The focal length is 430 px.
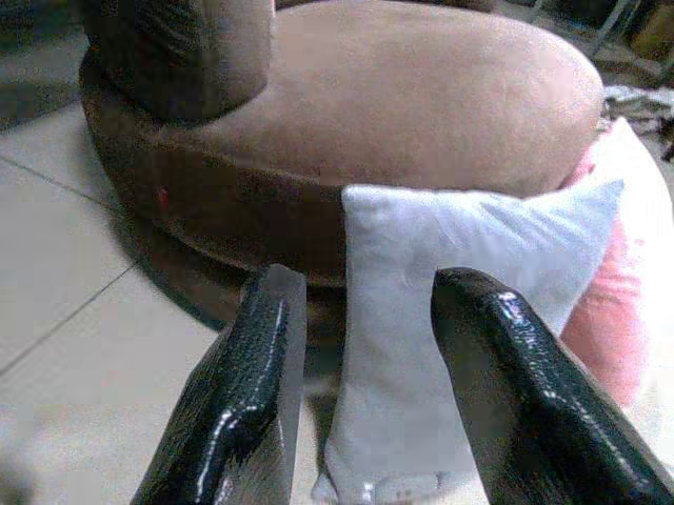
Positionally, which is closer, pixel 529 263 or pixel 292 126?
pixel 529 263

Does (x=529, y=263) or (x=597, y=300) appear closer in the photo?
(x=529, y=263)

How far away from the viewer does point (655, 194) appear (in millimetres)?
556

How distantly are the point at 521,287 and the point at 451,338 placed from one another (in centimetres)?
29.3

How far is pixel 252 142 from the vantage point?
1.404 ft

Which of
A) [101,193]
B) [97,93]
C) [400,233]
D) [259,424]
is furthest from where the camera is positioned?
[101,193]

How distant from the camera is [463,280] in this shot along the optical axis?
88mm

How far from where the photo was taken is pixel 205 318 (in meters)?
0.699

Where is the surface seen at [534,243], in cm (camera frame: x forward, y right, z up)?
(35.0, 16.3, 0.5)

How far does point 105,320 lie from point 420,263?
0.550m

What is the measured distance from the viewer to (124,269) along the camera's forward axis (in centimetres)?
75.9

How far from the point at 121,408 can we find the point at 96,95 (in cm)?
40.9

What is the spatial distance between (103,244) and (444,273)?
0.834 metres

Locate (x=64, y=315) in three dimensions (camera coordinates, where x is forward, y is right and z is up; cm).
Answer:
(67.5, -42.5, -10.3)

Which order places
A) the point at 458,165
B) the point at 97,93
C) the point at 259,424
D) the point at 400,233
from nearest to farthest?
the point at 259,424 < the point at 400,233 < the point at 458,165 < the point at 97,93

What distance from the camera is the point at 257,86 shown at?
1.446 ft

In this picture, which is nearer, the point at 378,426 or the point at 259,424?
the point at 259,424

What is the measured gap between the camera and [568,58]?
23.91 inches

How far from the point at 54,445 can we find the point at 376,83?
0.582 metres

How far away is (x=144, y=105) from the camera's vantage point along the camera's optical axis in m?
0.465

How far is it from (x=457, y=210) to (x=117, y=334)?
22.00 inches

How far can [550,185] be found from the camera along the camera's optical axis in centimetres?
48.7

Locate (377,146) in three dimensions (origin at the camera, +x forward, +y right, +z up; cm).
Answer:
(41.7, 4.1, 10.0)
